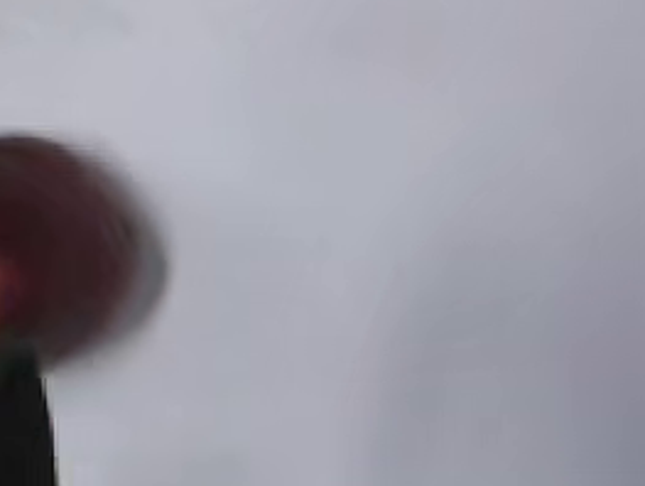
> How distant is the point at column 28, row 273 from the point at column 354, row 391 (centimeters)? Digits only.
11.7
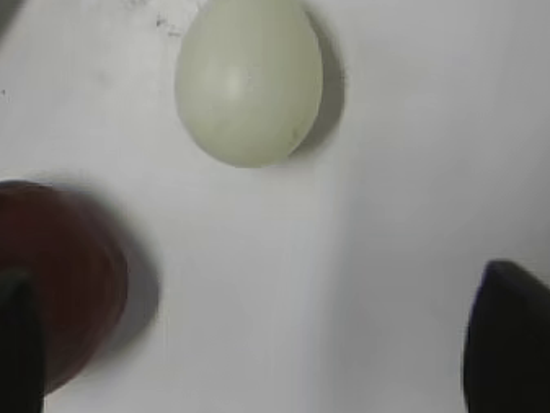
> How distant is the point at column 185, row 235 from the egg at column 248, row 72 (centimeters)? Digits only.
7.9
